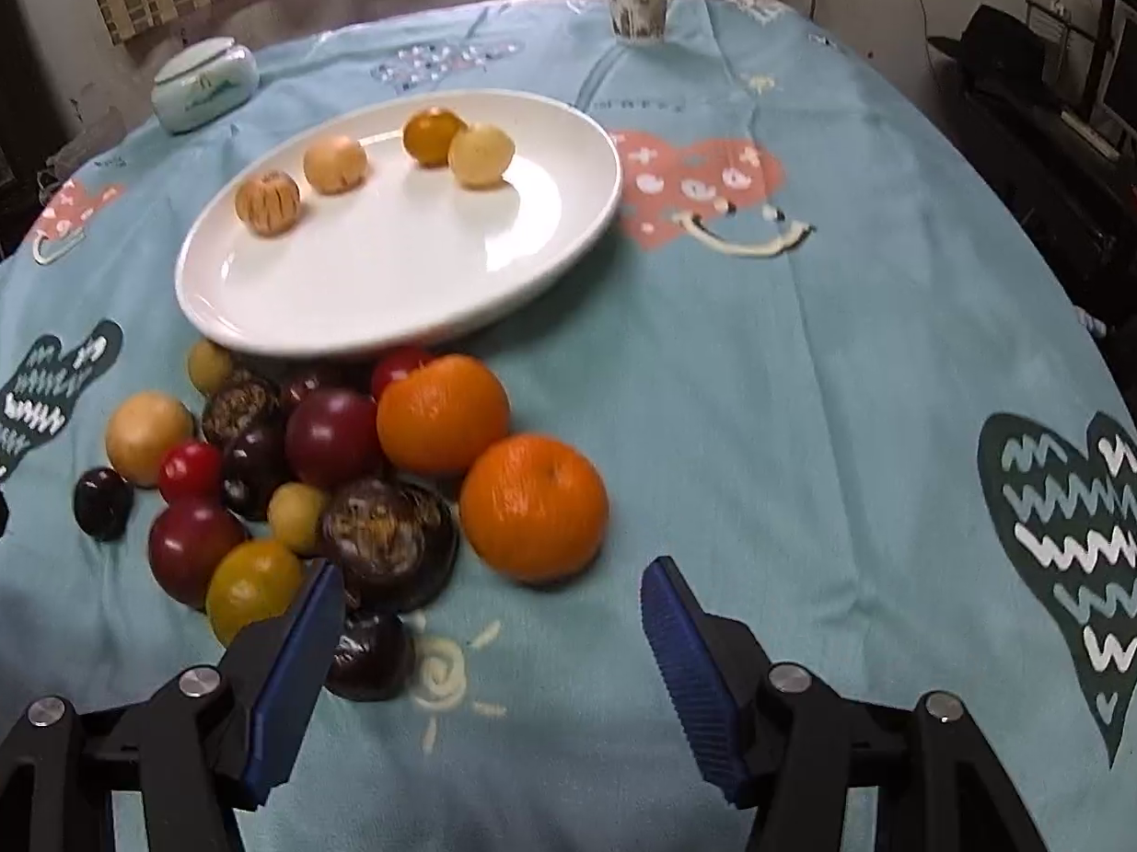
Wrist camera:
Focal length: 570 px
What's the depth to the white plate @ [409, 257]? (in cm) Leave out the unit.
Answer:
29.0
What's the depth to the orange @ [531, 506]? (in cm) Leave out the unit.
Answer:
16.2
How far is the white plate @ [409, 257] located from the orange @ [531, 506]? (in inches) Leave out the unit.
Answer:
7.1
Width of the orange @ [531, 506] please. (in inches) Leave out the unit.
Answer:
1.8
